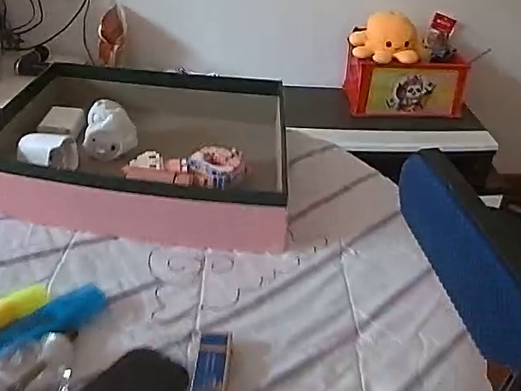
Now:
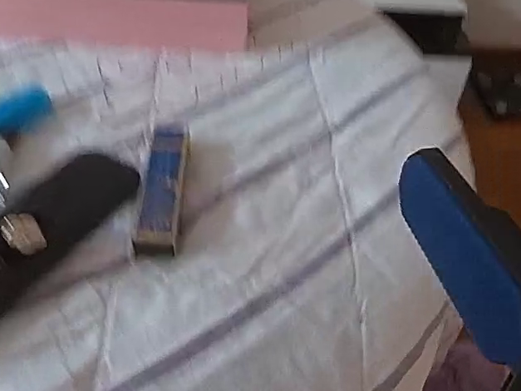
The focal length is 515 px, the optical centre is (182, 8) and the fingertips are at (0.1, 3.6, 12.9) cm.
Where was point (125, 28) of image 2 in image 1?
[174, 227]
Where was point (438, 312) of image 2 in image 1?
out of view
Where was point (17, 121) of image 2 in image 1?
[76, 318]
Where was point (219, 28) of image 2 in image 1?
[260, 230]
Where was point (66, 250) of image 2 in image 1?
out of view
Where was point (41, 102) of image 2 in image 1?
[98, 301]
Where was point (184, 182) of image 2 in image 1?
[227, 382]
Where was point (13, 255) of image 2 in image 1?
out of view
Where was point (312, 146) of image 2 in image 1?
[340, 344]
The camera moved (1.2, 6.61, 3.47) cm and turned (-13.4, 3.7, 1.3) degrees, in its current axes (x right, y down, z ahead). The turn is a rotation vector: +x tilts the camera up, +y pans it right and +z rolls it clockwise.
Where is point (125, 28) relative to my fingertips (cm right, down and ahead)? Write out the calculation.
Match in image 1: (174, 227)
Lens distortion: too large to triangulate
Estimated depth ~ 37.1 cm
Right of the camera = (x - centre x) * depth / focal length = (125 - 182) * 37.1 / 515 = -4.1 cm
Down from the camera = (y - centre y) * depth / focal length = (28 - 8) * 37.1 / 515 = 1.4 cm
From the fingertips = (right, down, depth) - fingertips = (-4.1, 1.4, 37.1) - (0.1, 3.6, 12.9) = (-4.2, -2.2, 24.2) cm
Would the fingertips close on that exact spot? no
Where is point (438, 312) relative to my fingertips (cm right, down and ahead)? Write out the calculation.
Match in image 1: out of view, so can't triangulate
Estimated depth ~ 18.0 cm
Right of the camera ~ 11.5 cm
Down from the camera ~ 13.7 cm
From the fingertips = (right, down, depth) - fingertips = (11.5, 13.7, 18.0) - (0.1, 3.6, 12.9) = (11.4, 10.1, 5.1) cm
Would the fingertips close on that exact spot? no
